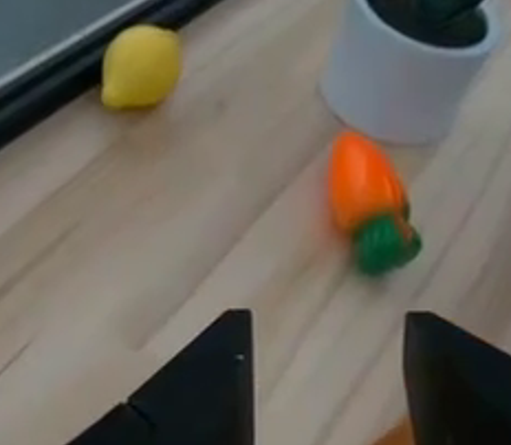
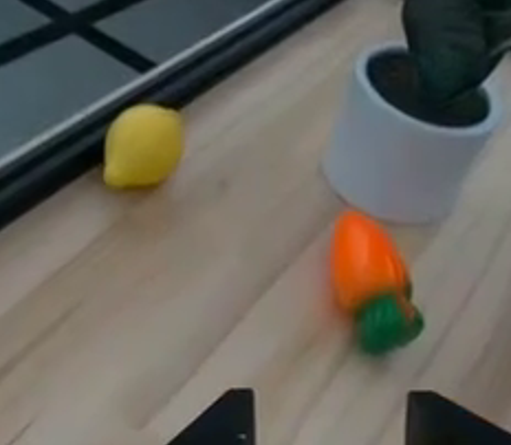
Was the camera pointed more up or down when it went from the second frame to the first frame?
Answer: down
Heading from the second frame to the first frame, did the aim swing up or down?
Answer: down
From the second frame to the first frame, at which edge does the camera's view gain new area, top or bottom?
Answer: bottom
